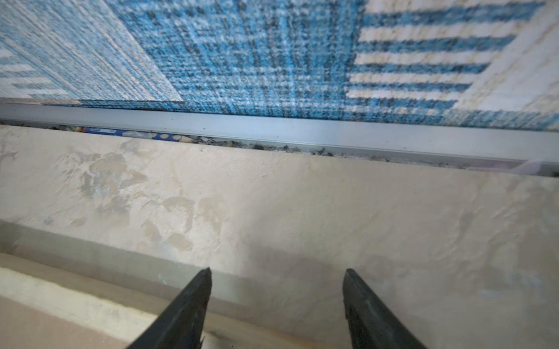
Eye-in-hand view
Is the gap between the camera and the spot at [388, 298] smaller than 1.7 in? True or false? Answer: false
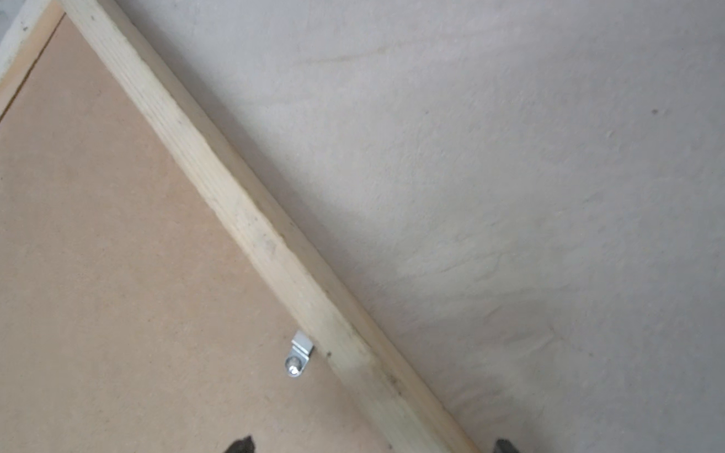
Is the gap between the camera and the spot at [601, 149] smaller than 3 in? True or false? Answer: false
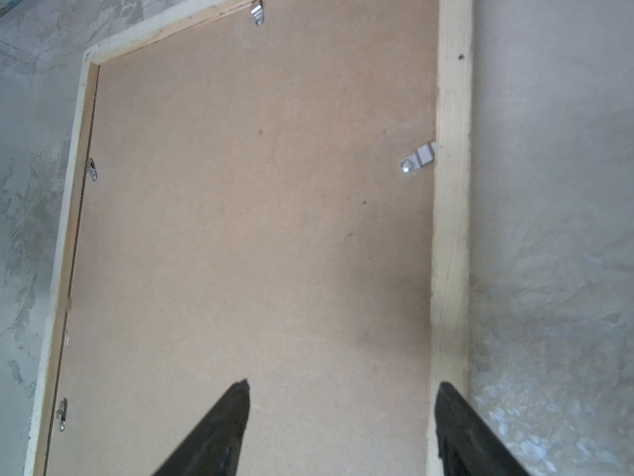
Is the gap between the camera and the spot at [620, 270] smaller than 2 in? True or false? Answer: false
